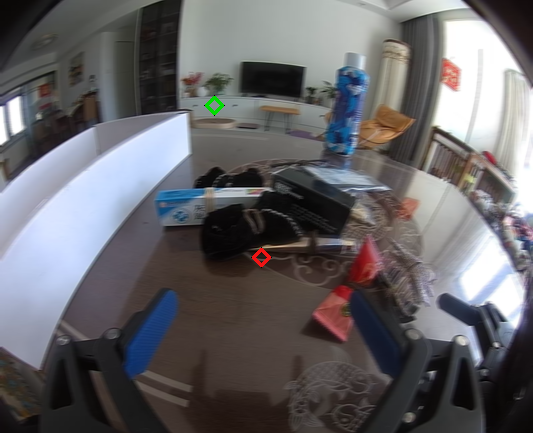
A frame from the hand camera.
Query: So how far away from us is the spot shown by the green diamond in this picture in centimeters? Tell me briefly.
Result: Estimated at 281.3 centimeters.
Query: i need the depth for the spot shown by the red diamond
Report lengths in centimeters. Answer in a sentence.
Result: It's roughly 22.6 centimeters from the lens.
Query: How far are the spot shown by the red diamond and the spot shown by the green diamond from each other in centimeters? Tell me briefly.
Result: About 337.9 centimeters.
